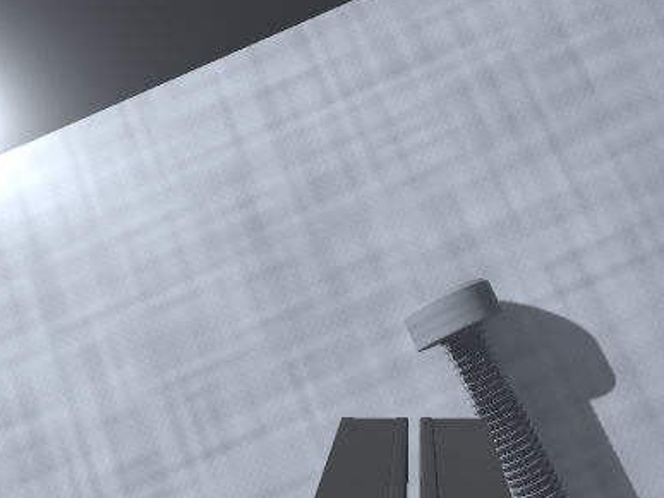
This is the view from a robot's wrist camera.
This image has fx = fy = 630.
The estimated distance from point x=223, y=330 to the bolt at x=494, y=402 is 7.5 cm.
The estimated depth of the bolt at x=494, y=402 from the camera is 14.0 cm.
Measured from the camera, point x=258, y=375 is 17.0 cm away.
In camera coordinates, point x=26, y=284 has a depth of 19.0 cm.
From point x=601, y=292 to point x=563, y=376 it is 2.3 cm.
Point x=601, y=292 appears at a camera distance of 15.3 cm.
